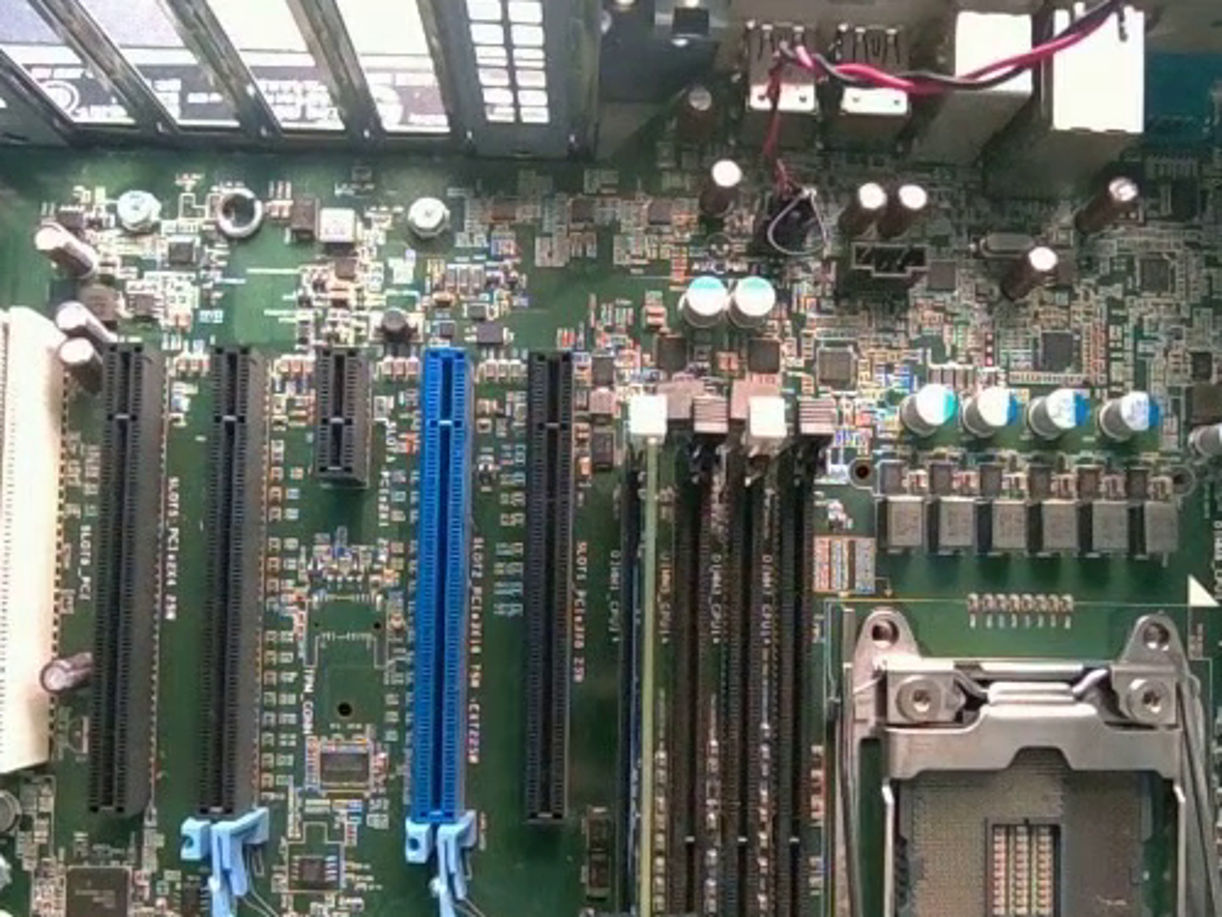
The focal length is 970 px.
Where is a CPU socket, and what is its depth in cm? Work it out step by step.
Pixel: (1032, 869)
Opposite edges: (834, 861), (1220, 872)
Apparent size = sqrt((1220 - 834)^2 + (872 - 861)^2) = 386 px
Real size: about 7.7 cm
Depth = focal length * real size / apparent size = 970 * 7.7 / 386 = 19.3 cm
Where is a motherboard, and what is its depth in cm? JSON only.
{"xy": [358, 712], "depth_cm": 19.3}
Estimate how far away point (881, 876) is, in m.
0.192
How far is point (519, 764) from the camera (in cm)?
19.3
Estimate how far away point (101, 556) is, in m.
0.183
